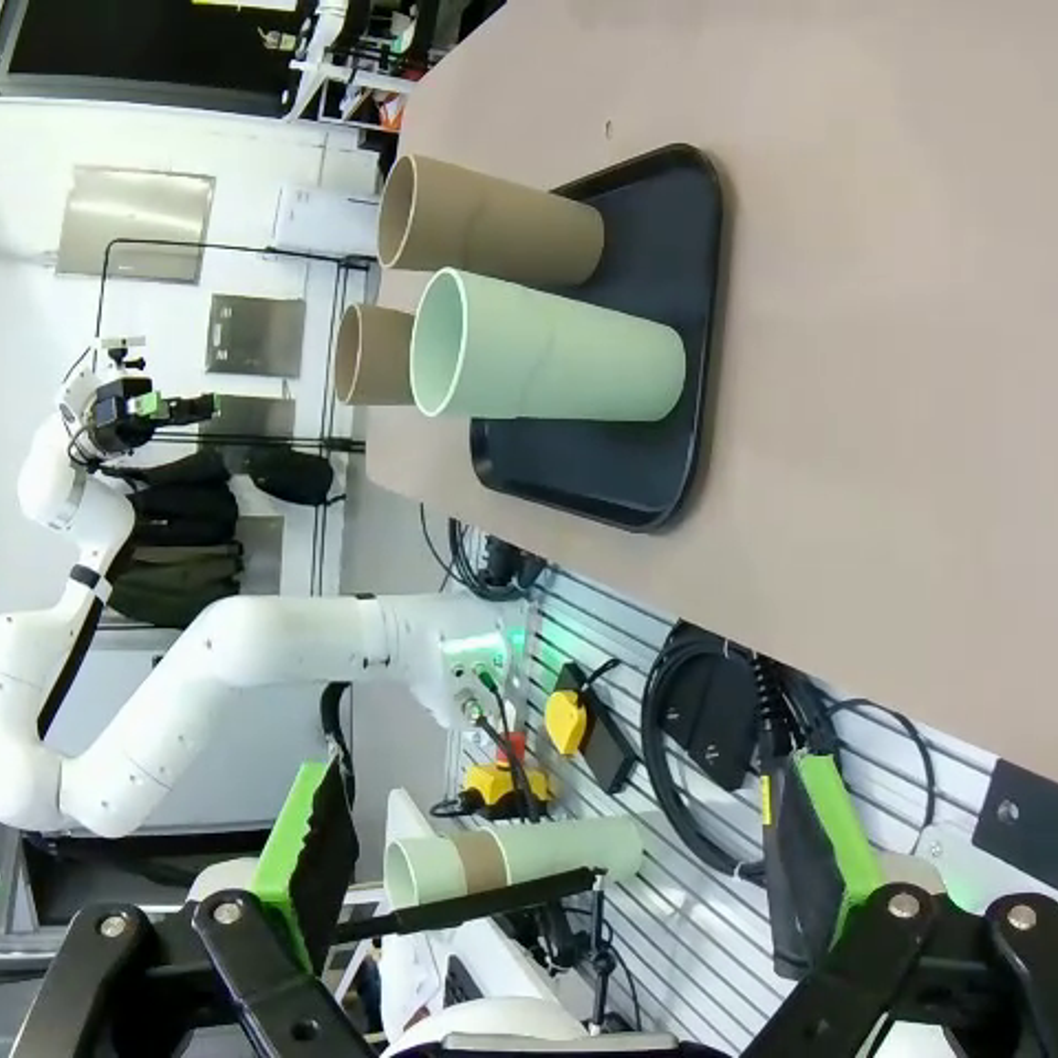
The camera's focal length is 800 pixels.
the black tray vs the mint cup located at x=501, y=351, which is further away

Depth comparison of the black tray and the mint cup located at x=501, y=351: the farther is the black tray.

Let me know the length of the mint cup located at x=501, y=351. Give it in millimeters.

The real-world length of the mint cup located at x=501, y=351 comes to approximately 172 millimetres.

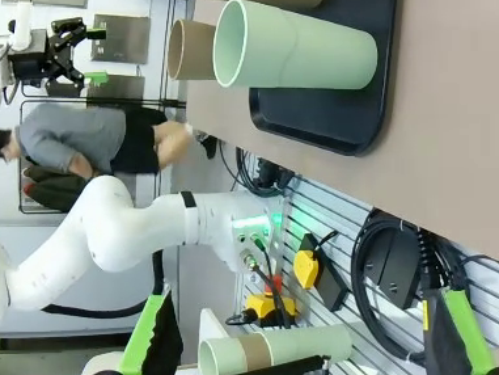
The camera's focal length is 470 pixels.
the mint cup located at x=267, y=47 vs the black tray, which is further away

Depth comparison of the mint cup located at x=267, y=47 and the black tray: the farther is the black tray.

